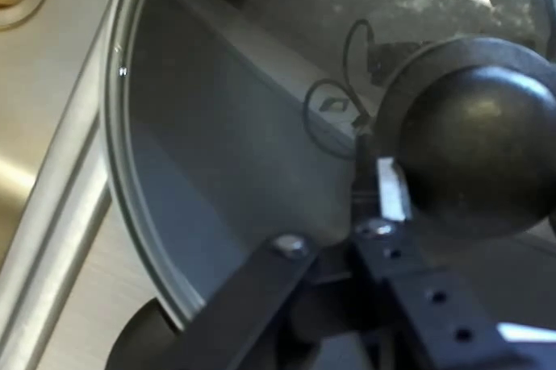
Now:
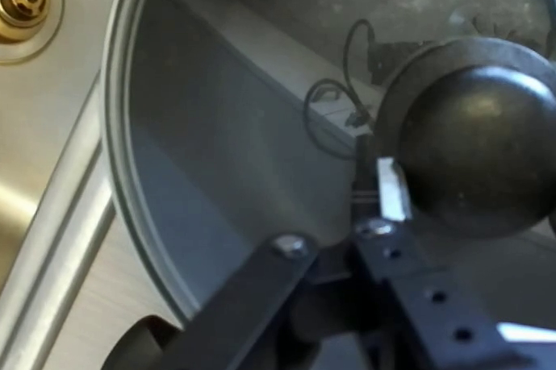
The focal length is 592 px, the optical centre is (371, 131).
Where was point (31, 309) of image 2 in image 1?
[33, 286]
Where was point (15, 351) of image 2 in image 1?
[19, 328]
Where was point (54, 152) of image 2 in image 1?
[49, 122]
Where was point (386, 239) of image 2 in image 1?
on the gripper
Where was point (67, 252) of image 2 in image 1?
[68, 227]
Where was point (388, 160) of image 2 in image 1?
moved
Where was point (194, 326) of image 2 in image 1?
on the gripper
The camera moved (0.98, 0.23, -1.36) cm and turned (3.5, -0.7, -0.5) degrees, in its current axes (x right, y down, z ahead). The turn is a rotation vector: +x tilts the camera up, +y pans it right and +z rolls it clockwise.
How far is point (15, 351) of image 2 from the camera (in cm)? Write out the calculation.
In image 1: (19, 328)
Lens distortion: small
With the camera's turn undone = (19, 328) rotated by (-3.5, 0.7, 0.5) degrees = (19, 364)
Shift in y = 364 - 351 = 13 px
Pixels from centre = 364 - 131 = 233 px
Depth = (focal length * move down - pixels from centre * move ahead) / shift = (592 * 0.23 - 233 * (-1.36)) / 13 = (136.16 - (-316.88)) / 13 = 453.04 / 13 = 34.8 cm
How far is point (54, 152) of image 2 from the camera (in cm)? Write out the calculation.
In image 1: (49, 122)
Lens distortion: small
With the camera's turn undone = (49, 122) rotated by (-3.5, 0.7, 0.5) degrees = (58, 155)
Shift in x = 58 - 54 = 4 px, too small to triangulate
Depth by eye ≈ 50.3 cm
